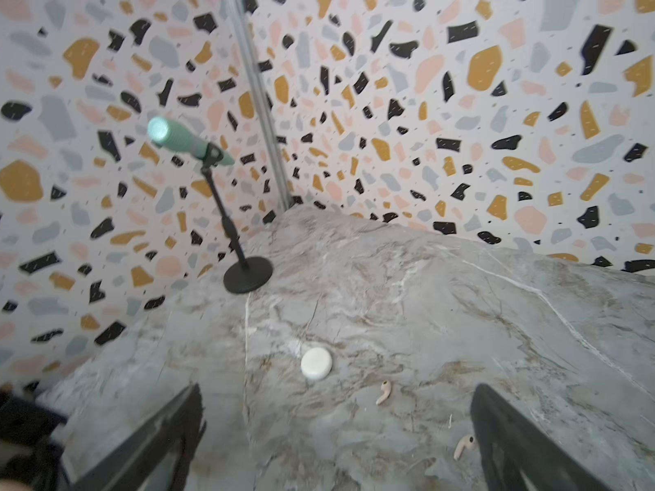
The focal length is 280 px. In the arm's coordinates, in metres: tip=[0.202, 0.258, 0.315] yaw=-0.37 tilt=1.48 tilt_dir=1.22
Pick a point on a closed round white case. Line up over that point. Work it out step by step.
Closed round white case: pixel (315, 362)
Spot straight below the gripper: below the image
Offset right in the image ~ -0.083 m
Offset up in the image ~ 0.220 m
Image right, in the arm's axes = (cos(yaw), sin(yaw)) = (cos(-0.37), sin(-0.37)) = (0.932, -0.362)
Image up, in the arm's axes = (-sin(yaw), cos(yaw)) = (0.362, 0.932)
Move = offset right * image right + offset up * image up = -0.083 * (0.932, -0.362) + 0.220 * (0.362, 0.932) = (0.002, 0.235) m
Goal = tip + move = (0.202, 0.258) + (0.002, 0.235) = (0.204, 0.493) m
Distance to move = sqrt(0.002**2 + 0.235**2) = 0.235 m
Lined up before moving (within 0.02 m)? 0.235 >= 0.02, so no
